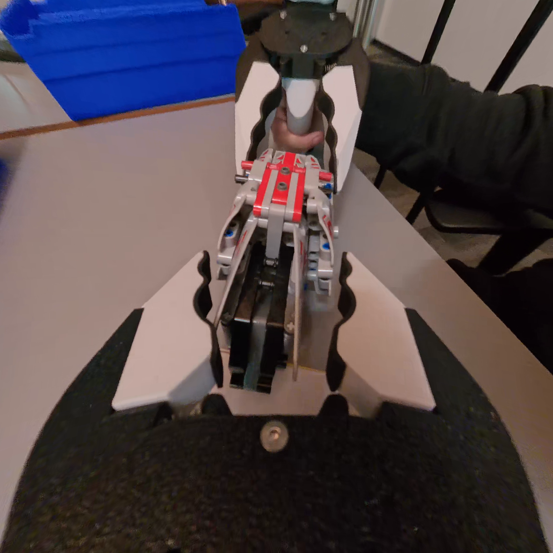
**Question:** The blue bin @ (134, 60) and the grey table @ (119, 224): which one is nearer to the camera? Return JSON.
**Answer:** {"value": "grey table"}

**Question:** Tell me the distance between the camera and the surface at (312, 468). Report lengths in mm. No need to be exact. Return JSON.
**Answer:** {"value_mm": 45}

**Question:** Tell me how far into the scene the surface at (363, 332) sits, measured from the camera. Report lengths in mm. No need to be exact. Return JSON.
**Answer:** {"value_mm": 80}

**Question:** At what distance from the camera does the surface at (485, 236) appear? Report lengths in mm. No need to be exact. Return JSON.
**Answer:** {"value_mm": 1240}

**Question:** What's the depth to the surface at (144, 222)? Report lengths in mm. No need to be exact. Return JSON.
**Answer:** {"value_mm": 241}

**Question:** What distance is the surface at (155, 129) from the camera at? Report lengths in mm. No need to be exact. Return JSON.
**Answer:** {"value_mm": 341}

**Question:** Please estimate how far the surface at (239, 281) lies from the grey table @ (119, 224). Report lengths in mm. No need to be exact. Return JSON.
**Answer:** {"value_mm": 193}

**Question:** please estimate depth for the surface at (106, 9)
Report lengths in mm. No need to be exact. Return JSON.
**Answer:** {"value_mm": 399}

